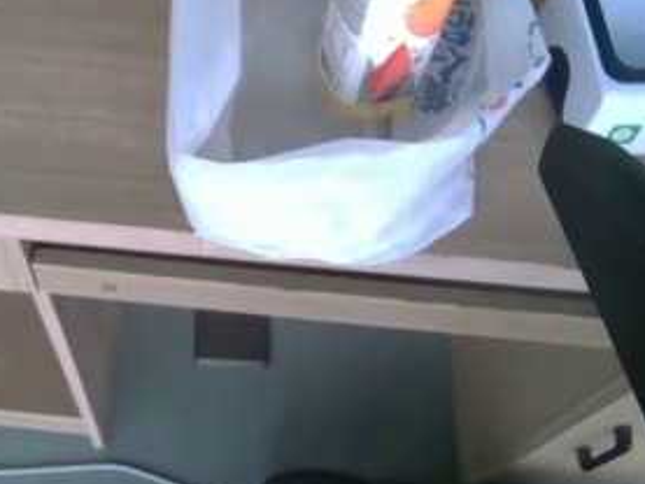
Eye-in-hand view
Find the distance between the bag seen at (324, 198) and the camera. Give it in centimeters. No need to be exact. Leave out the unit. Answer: 37
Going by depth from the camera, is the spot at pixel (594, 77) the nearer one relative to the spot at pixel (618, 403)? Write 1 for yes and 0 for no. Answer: 1
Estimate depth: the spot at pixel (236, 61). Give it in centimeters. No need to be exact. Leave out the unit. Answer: 38
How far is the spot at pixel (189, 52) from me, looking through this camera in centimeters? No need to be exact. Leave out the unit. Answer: 36
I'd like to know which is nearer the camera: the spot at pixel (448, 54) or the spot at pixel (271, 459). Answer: spot at pixel (448, 54)
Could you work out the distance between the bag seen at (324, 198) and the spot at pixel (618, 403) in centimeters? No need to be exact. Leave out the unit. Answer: 46
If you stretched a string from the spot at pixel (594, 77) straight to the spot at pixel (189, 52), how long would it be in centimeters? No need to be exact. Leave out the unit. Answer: 24
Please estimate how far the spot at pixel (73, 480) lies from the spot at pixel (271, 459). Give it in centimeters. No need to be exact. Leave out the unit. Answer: 27
